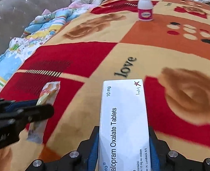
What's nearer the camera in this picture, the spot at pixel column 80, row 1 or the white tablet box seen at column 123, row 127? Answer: the white tablet box seen at column 123, row 127
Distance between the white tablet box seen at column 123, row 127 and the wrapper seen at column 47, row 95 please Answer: 102 mm
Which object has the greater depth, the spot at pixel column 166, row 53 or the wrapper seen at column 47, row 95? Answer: the spot at pixel column 166, row 53
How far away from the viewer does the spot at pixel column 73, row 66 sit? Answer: 276 mm
